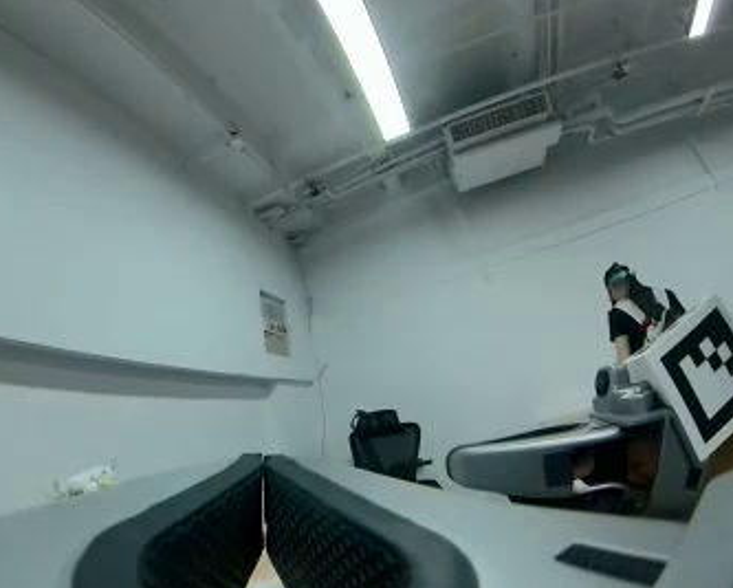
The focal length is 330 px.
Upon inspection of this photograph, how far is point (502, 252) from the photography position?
3.111 metres

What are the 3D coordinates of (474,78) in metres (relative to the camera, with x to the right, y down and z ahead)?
(0.966, -1.722, 2.528)

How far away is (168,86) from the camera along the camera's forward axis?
161.0cm

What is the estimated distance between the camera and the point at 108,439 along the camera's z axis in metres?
1.143

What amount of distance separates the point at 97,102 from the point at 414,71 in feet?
7.376

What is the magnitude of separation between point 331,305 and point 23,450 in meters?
2.829

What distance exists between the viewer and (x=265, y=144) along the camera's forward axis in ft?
8.332

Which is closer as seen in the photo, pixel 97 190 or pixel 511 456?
pixel 511 456

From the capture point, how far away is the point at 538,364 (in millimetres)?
2809

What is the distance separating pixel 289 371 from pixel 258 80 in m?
2.301

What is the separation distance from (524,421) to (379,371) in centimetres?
131.3

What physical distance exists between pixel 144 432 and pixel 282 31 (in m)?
2.510

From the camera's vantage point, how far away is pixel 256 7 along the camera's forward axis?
5.061ft

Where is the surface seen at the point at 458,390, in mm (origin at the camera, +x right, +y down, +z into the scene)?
(814, 821, 2906)

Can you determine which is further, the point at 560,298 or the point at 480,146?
the point at 560,298

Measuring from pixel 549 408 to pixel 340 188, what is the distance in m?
2.620

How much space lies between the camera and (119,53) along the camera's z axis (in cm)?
128.2

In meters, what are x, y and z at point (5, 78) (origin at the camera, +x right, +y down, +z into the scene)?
(-1.634, -1.109, 0.800)

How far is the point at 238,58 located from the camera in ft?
5.910

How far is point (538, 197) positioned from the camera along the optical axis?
10.328 ft

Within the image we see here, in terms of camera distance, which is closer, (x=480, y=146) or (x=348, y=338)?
(x=480, y=146)

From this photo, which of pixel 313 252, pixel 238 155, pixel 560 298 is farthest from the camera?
pixel 313 252

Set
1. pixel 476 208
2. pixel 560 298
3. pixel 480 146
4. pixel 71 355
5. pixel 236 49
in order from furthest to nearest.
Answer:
pixel 476 208
pixel 560 298
pixel 480 146
pixel 236 49
pixel 71 355
